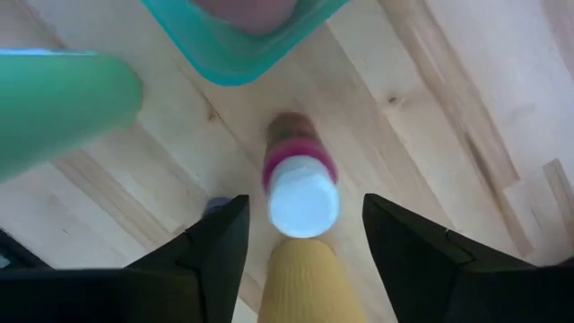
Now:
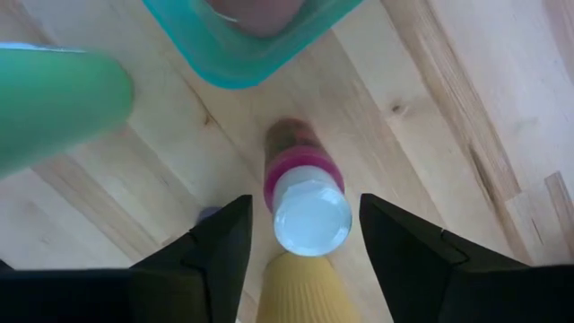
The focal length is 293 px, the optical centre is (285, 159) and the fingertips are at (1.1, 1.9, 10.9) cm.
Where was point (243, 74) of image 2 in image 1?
[240, 72]
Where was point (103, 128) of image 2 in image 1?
[111, 127]
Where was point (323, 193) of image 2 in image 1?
[314, 180]
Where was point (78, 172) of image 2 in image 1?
[93, 166]
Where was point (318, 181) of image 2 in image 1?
[309, 169]
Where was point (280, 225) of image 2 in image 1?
[274, 210]
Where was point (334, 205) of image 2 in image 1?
[325, 191]
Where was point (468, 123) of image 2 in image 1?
[464, 113]
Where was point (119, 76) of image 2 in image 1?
[127, 77]
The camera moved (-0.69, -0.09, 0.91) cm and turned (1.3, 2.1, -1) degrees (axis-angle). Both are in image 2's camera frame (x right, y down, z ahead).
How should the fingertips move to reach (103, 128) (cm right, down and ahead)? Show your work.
In image 1: (111, 127)
Lens distortion: small
With the camera's turn undone = (111, 127) rotated by (-1.3, -2.1, 1) degrees = (97, 130)
Parallax in x = 97 - 103 = -6 px, too small to triangulate
Estimated depth ≈ 15.3 cm
Right of the camera = (x - centre x) · depth / focal length = (103 - 285) · 15.3 / 293 = -9.5 cm
Down from the camera = (y - centre y) · depth / focal length = (128 - 159) · 15.3 / 293 = -1.6 cm
Offset = (right, down, depth) - fingertips = (-9.5, -1.6, 15.3) - (1.1, 1.9, 10.9) = (-10.6, -3.5, 4.4) cm
Between the fingers? no
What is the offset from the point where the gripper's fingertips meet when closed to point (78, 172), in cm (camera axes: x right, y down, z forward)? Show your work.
In image 1: (93, 166)
Lens distortion: small
With the camera's turn undone = (93, 166) rotated by (-1.3, -2.1, 1) degrees = (77, 169)
Parallax in y = 169 - 172 = -3 px, too small to triangulate
Estimated depth ≈ 18.8 cm
Right of the camera ≈ -13.5 cm
Down from the camera ≈ 0.9 cm
Offset = (right, down, depth) - fingertips = (-13.5, 0.9, 18.8) - (1.1, 1.9, 10.9) = (-14.6, -1.0, 7.9) cm
Between the fingers? no
